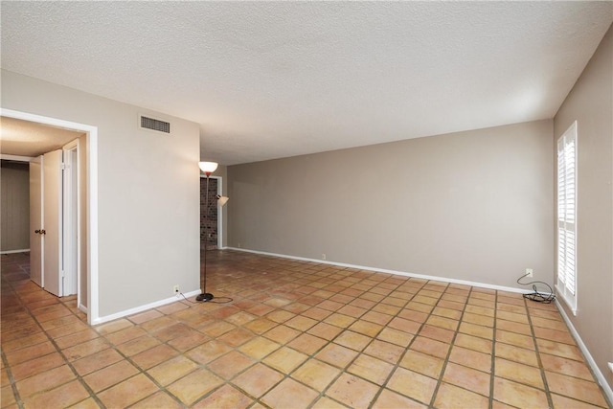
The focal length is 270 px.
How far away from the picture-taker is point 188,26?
1.76m

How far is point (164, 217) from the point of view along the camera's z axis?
3.44 m

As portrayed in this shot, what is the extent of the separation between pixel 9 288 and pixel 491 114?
733 centimetres

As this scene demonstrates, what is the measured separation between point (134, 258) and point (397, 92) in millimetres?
3521

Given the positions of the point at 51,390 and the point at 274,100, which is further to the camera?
the point at 274,100

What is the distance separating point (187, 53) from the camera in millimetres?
2068

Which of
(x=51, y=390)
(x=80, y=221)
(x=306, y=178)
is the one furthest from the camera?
(x=306, y=178)

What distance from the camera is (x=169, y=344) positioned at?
96.5 inches

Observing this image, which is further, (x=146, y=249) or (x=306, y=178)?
(x=306, y=178)

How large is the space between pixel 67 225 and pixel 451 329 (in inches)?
198

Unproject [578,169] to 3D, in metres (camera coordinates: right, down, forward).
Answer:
(2.48, -0.32, 2.43)

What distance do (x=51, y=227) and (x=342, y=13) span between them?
15.6ft

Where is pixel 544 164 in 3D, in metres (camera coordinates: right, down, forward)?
(3.30, -0.56, 3.69)

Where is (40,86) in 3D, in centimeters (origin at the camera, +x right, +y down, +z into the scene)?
(-247, -109, 247)

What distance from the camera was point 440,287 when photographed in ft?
13.5

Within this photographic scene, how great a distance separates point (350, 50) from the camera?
6.66ft

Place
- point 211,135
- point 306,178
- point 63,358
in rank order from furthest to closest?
point 306,178 > point 211,135 > point 63,358

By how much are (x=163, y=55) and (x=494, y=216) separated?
15.2 feet

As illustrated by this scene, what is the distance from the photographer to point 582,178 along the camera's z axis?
2.31 metres

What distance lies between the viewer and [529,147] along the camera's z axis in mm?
3779

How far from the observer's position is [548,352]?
231cm

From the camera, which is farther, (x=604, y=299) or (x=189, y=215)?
(x=189, y=215)

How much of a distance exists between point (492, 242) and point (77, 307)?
18.9ft
